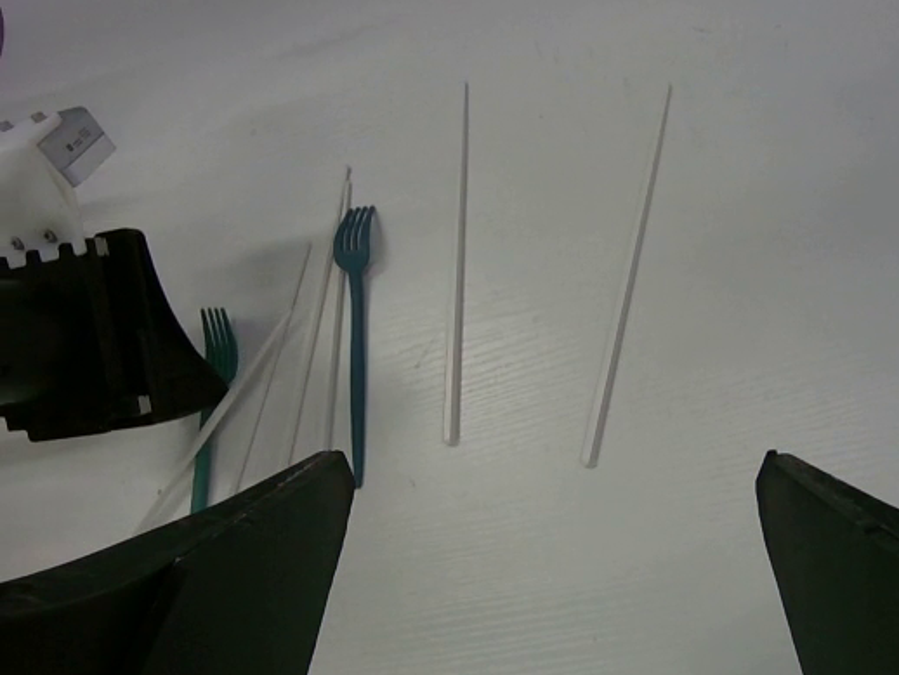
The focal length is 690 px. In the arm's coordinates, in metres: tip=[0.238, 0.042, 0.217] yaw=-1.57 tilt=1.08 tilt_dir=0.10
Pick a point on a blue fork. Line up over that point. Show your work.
Blue fork: pixel (356, 339)
Going straight down, the gripper lands at: (635, 498)
Error right in the picture ≈ -0.163 m
Error up in the picture ≈ 0.096 m
Picture right, in the arm's axes = (cos(yaw), sin(yaw)) = (cos(-1.57), sin(-1.57)) = (0.001, -1.000)
Picture up, in the arm's axes = (-sin(yaw), cos(yaw)) = (1.000, 0.001)
Move = error right × picture right + error up × picture up = -0.163 × (0.001, -1.000) + 0.096 × (1.000, 0.001) = (0.096, 0.163) m
New position = tip + move = (0.238, 0.042) + (0.096, 0.163) = (0.334, 0.205) m
Distance to move = √(0.096² + 0.163²) = 0.189 m
Lined up to begin with (within 0.02 m)? 0.189 ≥ 0.02, so no
